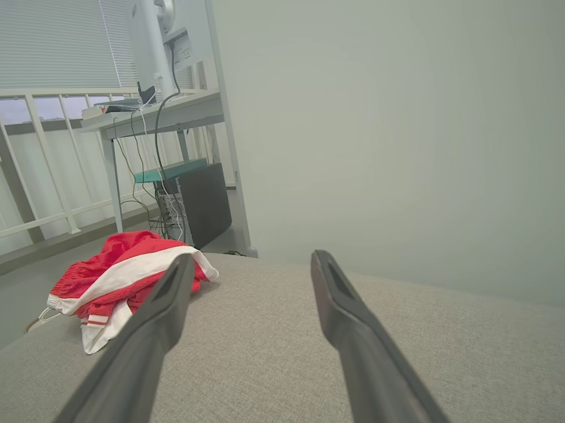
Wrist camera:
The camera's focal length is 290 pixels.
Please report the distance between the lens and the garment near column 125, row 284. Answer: roughly 37 cm
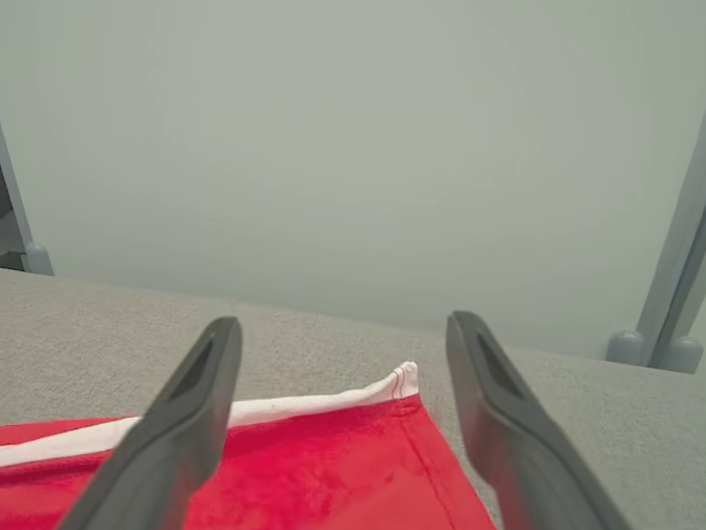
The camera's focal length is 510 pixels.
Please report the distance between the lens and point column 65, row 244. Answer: roughly 86 cm
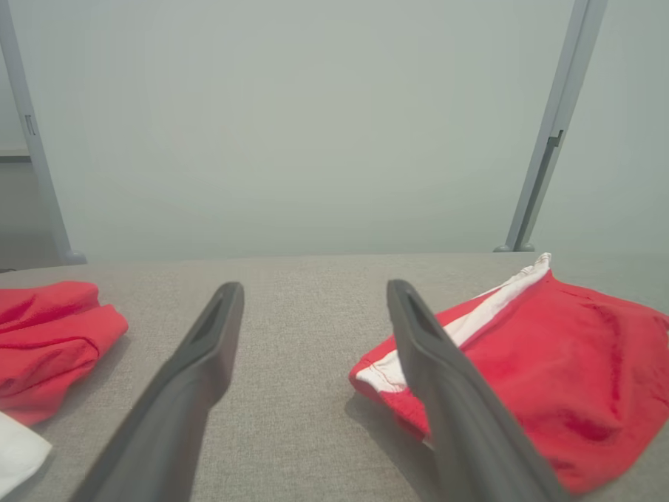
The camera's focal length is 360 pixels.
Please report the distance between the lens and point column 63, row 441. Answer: roughly 21 cm
